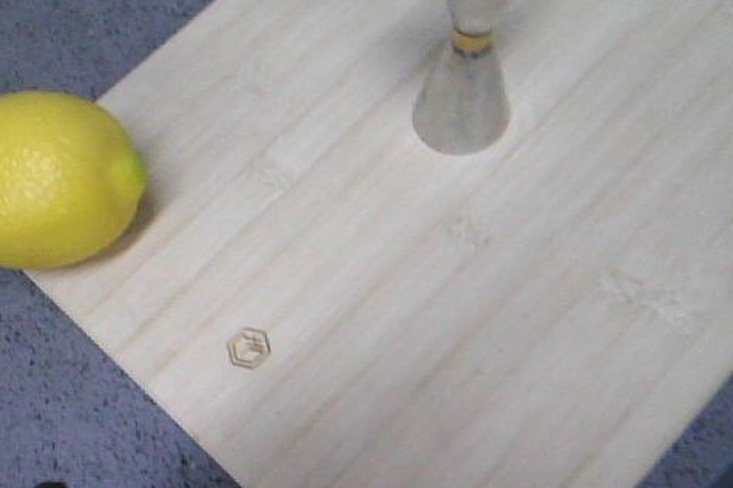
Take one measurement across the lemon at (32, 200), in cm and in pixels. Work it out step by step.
Physical span ~ 6.2 cm
Opposite edges: (32, 91), (32, 266)
Span in pixels = 266 - 91 = 175 px
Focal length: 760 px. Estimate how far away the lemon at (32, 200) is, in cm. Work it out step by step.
Depth = focal length * physical span / span in pixels = 760 * 6.2 / 175 = 26.9 cm
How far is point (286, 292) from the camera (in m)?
0.30
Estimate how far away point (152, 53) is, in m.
0.38
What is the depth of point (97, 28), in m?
0.39
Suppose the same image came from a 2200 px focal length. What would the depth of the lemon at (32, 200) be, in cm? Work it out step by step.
Depth = focal length * physical span / span in pixels = 2200 * 6.2 / 175 = 77.9 cm
